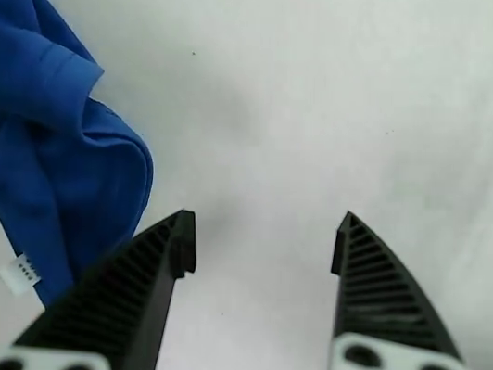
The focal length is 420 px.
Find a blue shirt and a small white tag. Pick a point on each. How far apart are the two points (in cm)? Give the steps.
Blue shirt: pixel (31, 109), depth ≈ 13.7 cm
Small white tag: pixel (19, 272), depth ≈ 17.1 cm
Gap across the image ≈ 6.4 cm
Depth gap = 17.1 - 13.7 = 3.4 cm
Straight-line distance = √(gap across the image² + depth gap²) = √(6.4² + 3.4²) = 7.2 cm
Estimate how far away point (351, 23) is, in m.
0.15
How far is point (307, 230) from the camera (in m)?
0.17
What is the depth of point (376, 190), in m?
0.16
